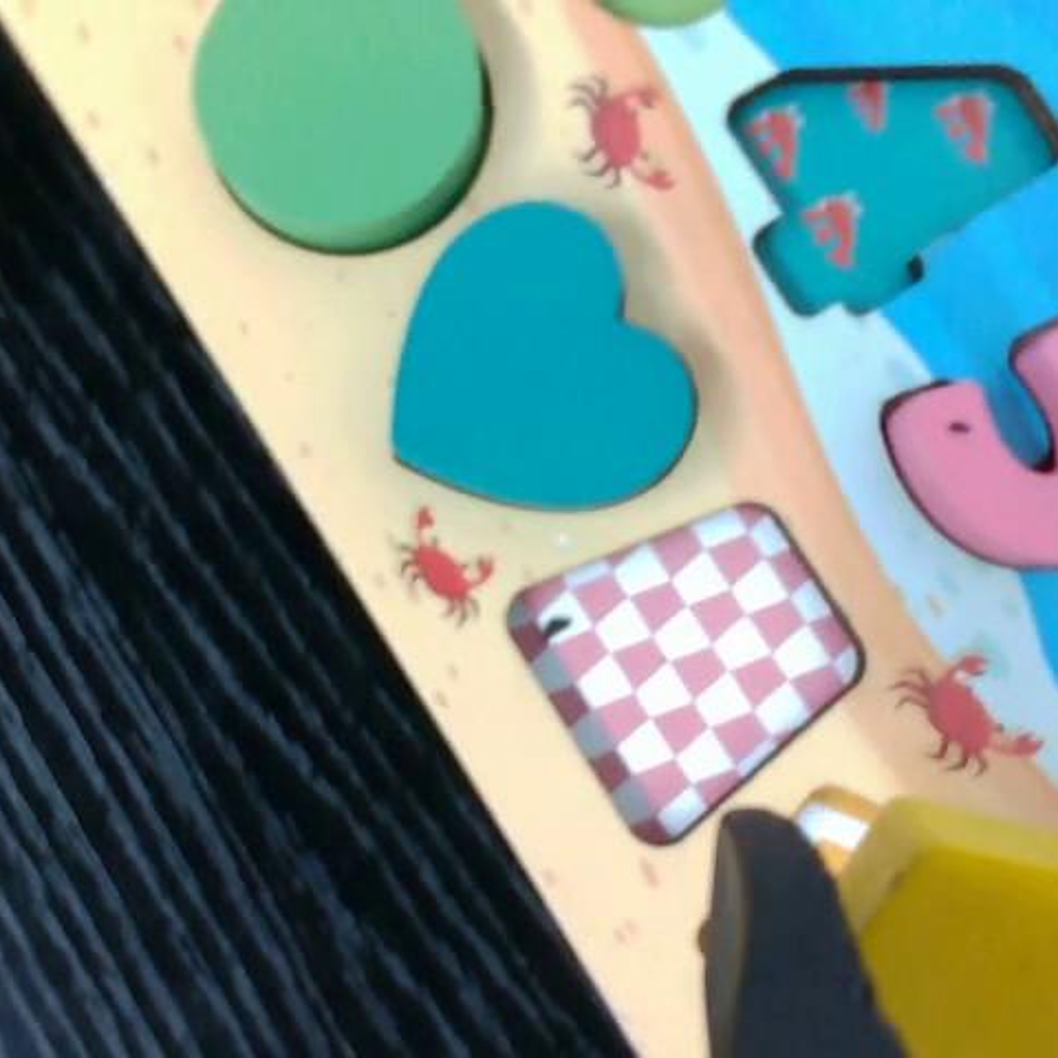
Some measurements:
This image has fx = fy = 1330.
> Is the teal heart at (536,371) more than 5 centimetres wide, edge to edge? Answer yes or no.
No
> What's the z-distance of the teal heart at (536,371) from the camera? Measure in centimeters. Number only.
16.0
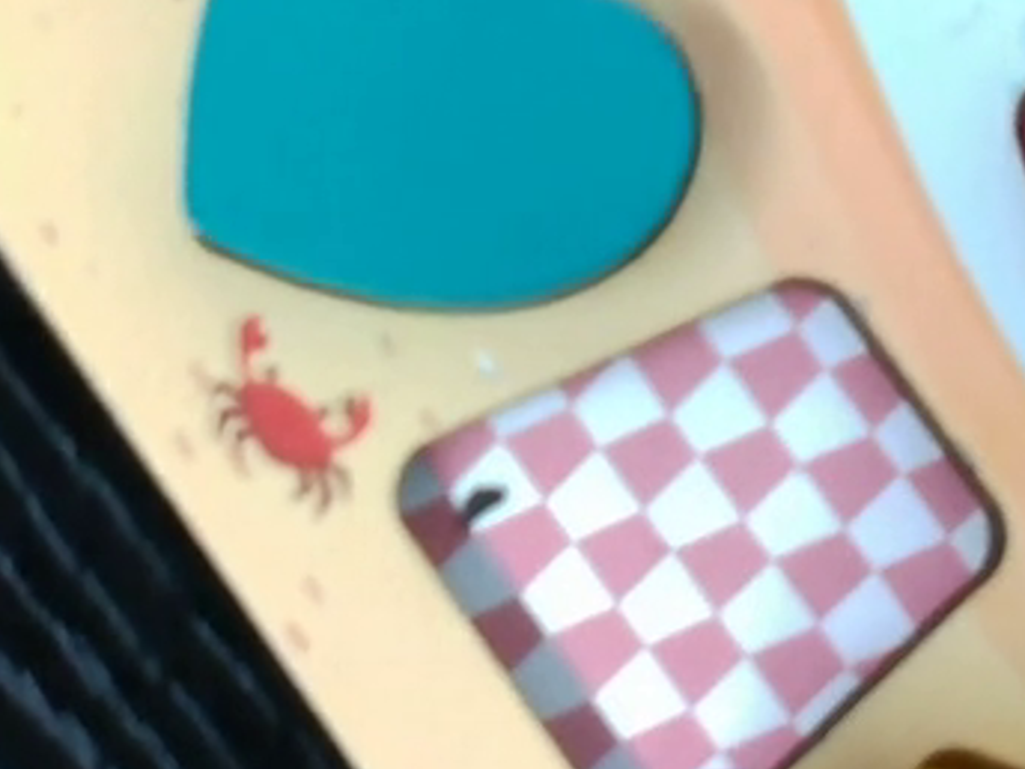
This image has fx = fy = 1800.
> Is the checkered hollow at (698,552) more than 8 centimetres wide, edge to edge? Answer yes or no.
No
> What's the z-distance of the teal heart at (430,46) from the camera? Measure in centimeters. Number only.
12.8
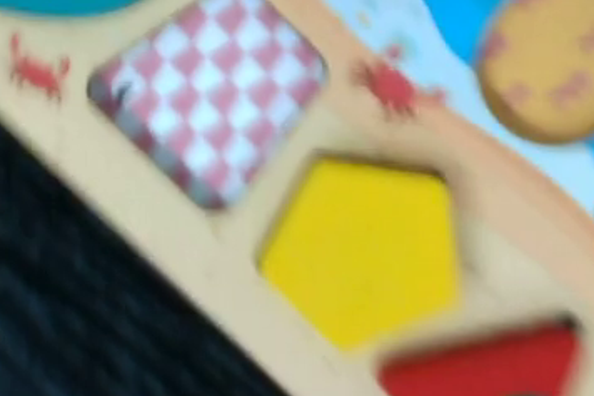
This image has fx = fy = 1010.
> Is the yellow pentagon at (364,253) more than 2 centimetres wide, edge to edge? Answer yes or no.
Yes
> What's the z-distance of the red triangle at (474,386) from the camera? Measure in centimeters. Number only.
19.2
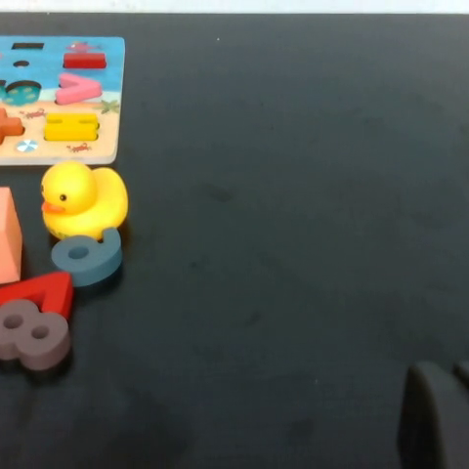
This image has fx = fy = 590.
> Is the yellow duck at (83,200) more than 7 centimetres wide, edge to edge? Answer yes or no.
No
> What's the z-distance of the yellow duck at (83,200) from the camera? Measure in centimeters. Number only.
31.3
